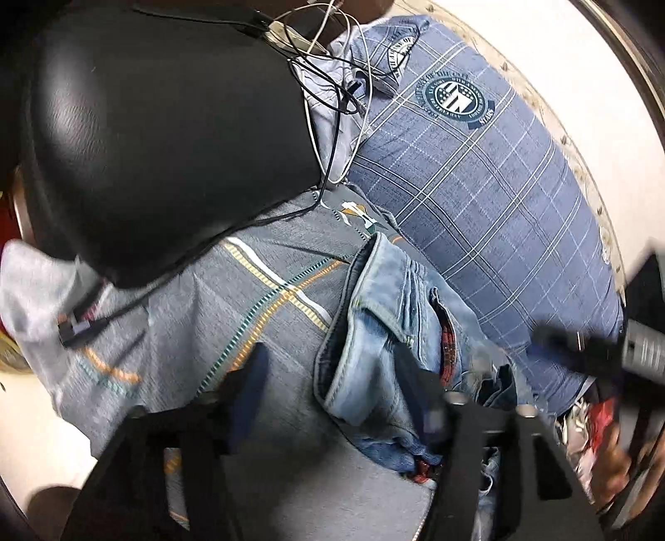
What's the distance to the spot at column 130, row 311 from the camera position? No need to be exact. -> About 13 centimeters.
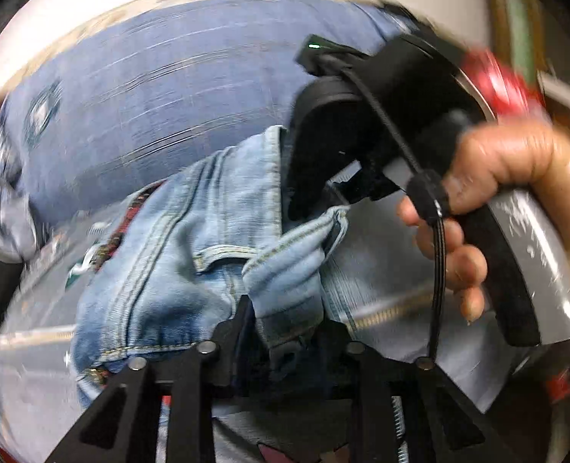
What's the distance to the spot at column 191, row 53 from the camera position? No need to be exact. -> About 34 centimeters.
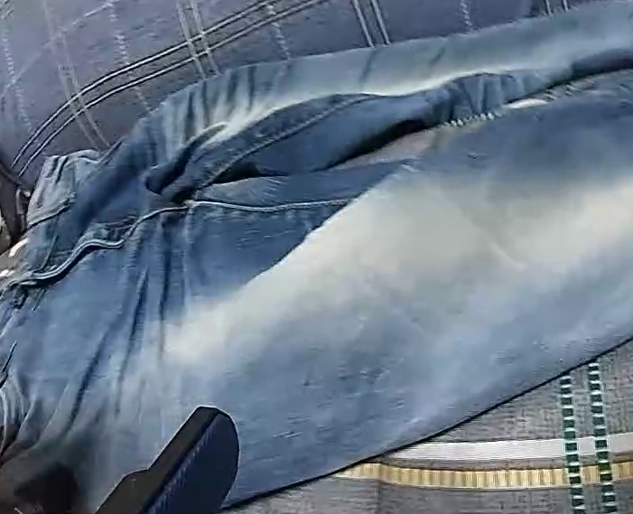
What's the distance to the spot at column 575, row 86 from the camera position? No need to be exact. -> About 29 centimeters.
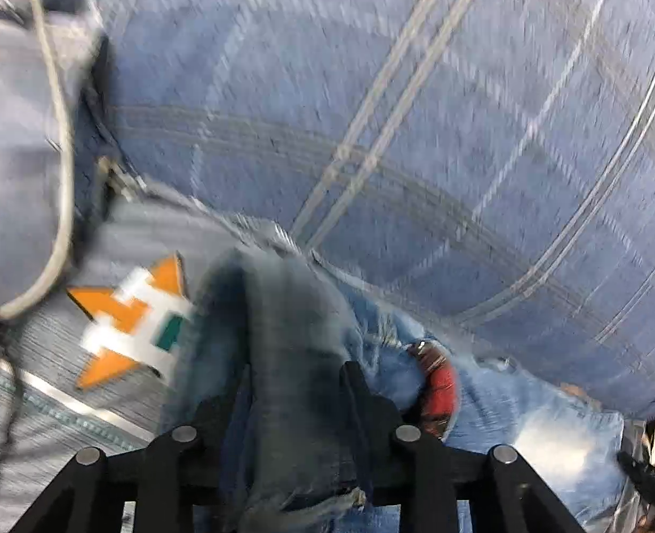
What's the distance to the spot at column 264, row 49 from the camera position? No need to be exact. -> About 14 centimeters.
